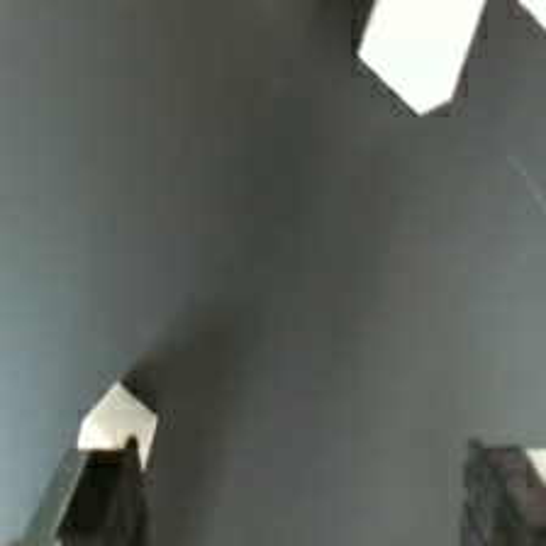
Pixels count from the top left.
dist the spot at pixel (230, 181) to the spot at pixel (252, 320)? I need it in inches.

It comes to 1.4 in.

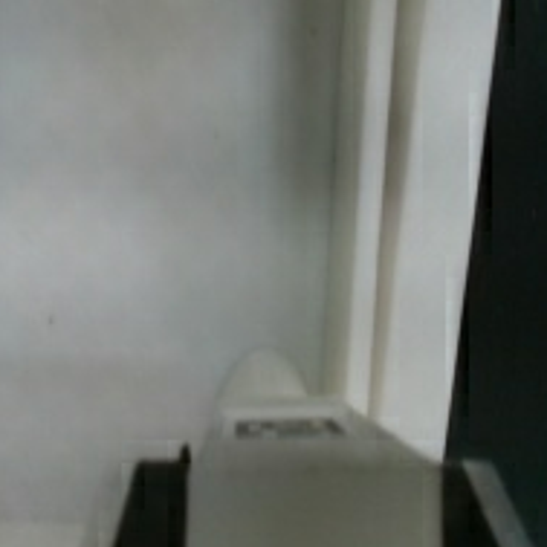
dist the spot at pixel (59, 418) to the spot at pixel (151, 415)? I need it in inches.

It comes to 1.2 in.

